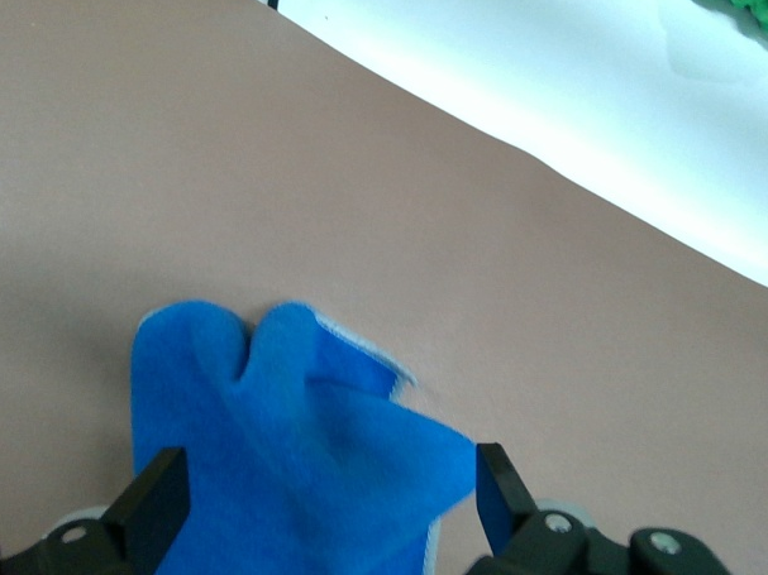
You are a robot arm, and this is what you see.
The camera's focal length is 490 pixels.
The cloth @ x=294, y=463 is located 20 mm from the end effector's fingertips.
